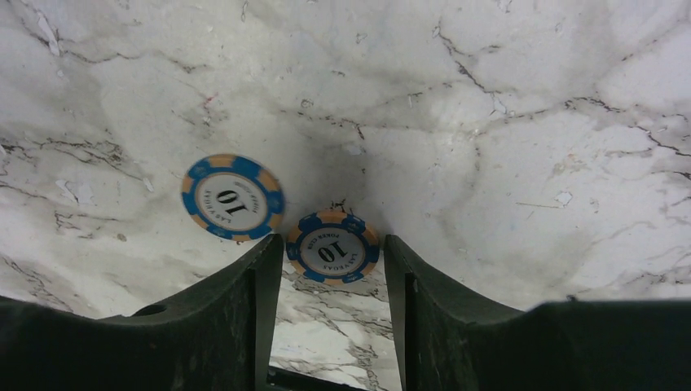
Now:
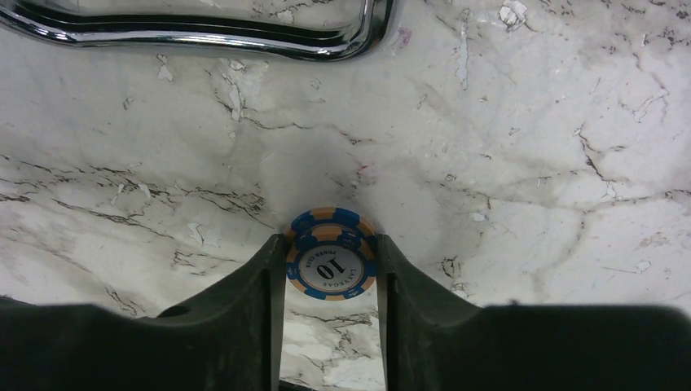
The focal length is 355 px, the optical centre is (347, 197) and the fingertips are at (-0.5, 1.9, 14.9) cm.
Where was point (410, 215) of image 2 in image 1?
[278, 153]
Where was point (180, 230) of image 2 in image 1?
[50, 189]
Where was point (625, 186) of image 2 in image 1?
[514, 98]
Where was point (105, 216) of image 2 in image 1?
out of view
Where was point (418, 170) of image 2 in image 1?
[268, 98]
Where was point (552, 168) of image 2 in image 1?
[420, 81]
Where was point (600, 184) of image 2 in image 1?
[484, 97]
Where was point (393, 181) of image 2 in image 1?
[246, 113]
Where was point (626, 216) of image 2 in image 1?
[526, 136]
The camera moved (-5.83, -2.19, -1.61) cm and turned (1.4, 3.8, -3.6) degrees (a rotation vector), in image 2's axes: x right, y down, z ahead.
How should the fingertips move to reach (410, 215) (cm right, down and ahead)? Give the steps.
Same point in image 1: (278, 153)
Lens distortion: small
Without the rotation = (278, 153) rotated by (-1.4, -3.8, 3.6) degrees = (256, 156)
Shift in x = 256 - 410 = -154 px
Pixels from centre = 256 - 347 = -91 px
Depth = (focal length * move right - pixels from centre * move ahead) / shift = (355 * (-5.83) - (-91) * (-1.61)) / (-154) = (-2069.65 - 146.51) / (-154) = -2216.16 / (-154) = 14.4 cm
Right of the camera = (x - centre x) * depth / focal length = (410 - 347) * 14.4 / 355 = 2.6 cm
Down from the camera = (y - centre y) * depth / focal length = (215 - 197) * 14.4 / 355 = 0.7 cm
From the fingertips = (right, down, depth) - fingertips = (2.6, 0.7, 14.4) - (-0.5, 1.9, 14.9) = (3.1, -1.2, -0.5) cm
Between the fingers? maybe
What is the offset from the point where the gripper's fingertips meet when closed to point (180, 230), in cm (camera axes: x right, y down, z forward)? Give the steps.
Same point in image 1: (50, 189)
Lens distortion: small
Without the rotation = (50, 189) rotated by (-1.4, -3.8, 3.6) degrees = (9, 177)
Shift in x = 9 - 180 = -171 px
Pixels from centre = 9 - 347 = -338 px
Depth = (focal length * move right - pixels from centre * move ahead) / shift = (355 * (-5.83) - (-338) * (-1.61)) / (-171) = (-2069.65 - 544.18) / (-171) = -2613.83 / (-171) = 15.3 cm
Right of the camera = (x - centre x) * depth / focal length = (180 - 347) * 15.3 / 355 = -7.2 cm
Down from the camera = (y - centre y) * depth / focal length = (230 - 197) * 15.3 / 355 = 1.4 cm
From the fingertips = (right, down, depth) - fingertips = (-7.2, 1.4, 15.3) - (-0.5, 1.9, 14.9) = (-6.7, -0.5, 0.4) cm
Between the fingers? no
